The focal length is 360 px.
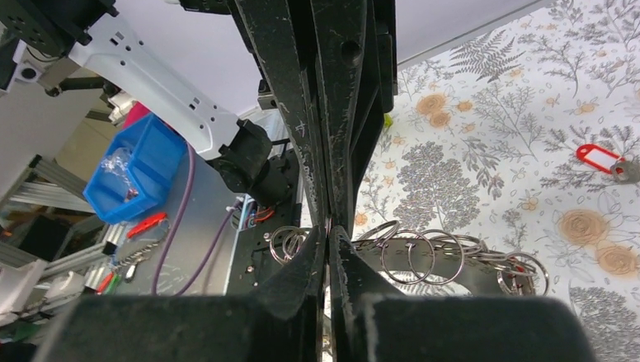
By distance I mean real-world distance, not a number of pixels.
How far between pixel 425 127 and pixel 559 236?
0.24 m

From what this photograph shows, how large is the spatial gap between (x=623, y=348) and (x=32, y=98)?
88.28 inches

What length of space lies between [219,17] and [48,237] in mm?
2449

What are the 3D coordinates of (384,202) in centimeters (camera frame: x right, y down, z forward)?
(8.8, 2.9, 48.0)

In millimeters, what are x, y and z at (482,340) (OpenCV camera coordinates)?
(14, 14, 31)

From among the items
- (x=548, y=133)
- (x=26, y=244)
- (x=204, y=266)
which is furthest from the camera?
(x=26, y=244)

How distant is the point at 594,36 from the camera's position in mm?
457

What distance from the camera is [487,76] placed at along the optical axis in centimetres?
51.8

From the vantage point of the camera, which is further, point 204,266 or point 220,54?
point 220,54

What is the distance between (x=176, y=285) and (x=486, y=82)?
1.952ft

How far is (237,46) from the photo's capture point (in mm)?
737

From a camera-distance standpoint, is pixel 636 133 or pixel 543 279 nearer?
pixel 543 279

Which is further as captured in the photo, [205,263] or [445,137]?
[205,263]

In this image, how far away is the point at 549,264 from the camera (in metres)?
0.33

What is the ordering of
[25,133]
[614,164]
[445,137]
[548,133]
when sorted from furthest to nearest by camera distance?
[25,133] → [445,137] → [548,133] → [614,164]

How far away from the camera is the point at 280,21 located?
0.454ft

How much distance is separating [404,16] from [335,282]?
0.68 m

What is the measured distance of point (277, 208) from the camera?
0.58 m

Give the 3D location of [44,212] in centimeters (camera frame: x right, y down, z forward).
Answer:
(-191.4, 21.8, 250.0)

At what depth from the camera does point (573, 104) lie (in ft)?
1.36

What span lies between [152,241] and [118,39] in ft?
1.47

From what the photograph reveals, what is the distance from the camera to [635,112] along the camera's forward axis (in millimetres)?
370

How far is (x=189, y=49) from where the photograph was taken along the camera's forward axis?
74.7 cm
